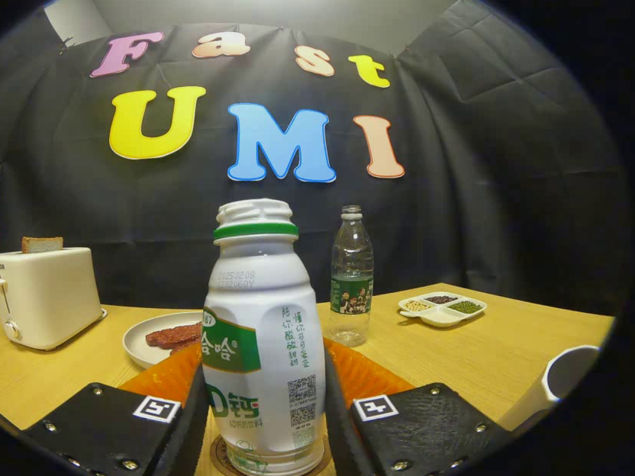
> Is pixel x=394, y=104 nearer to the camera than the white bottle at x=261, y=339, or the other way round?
The nearer one is the white bottle at x=261, y=339.
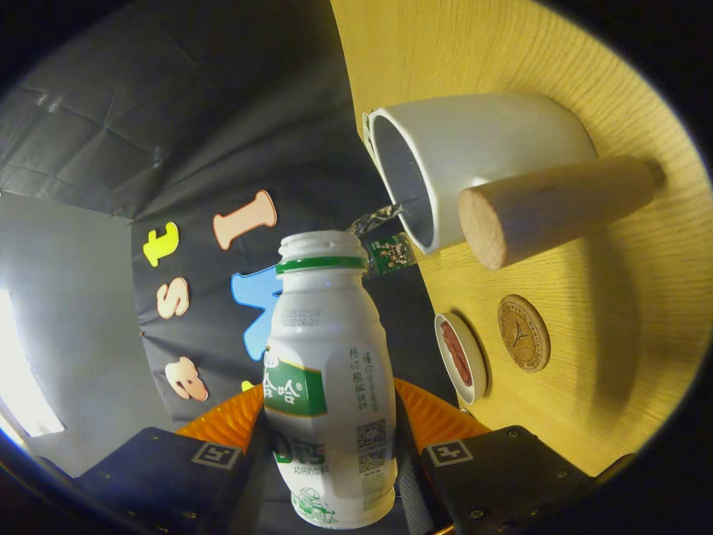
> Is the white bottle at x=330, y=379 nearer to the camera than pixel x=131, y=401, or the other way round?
The nearer one is the white bottle at x=330, y=379.
